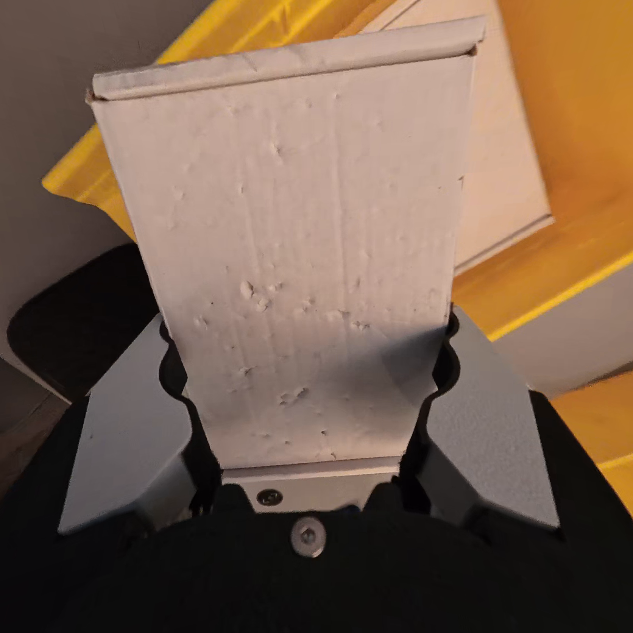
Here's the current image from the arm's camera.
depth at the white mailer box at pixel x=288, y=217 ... 9.6 cm
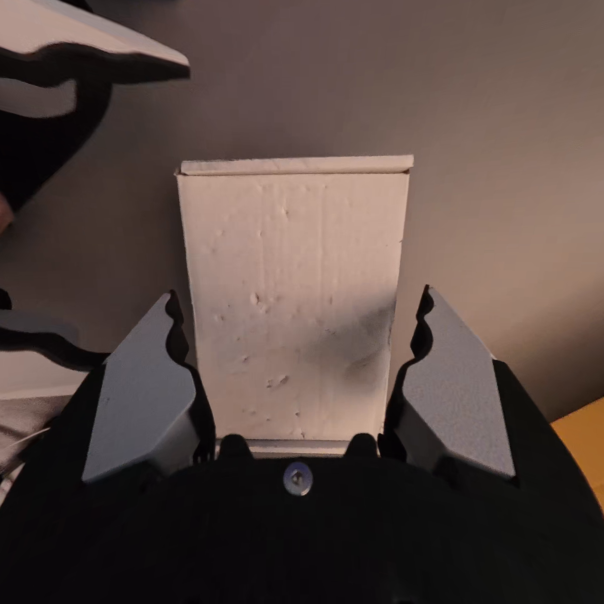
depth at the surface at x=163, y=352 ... 8.6 cm
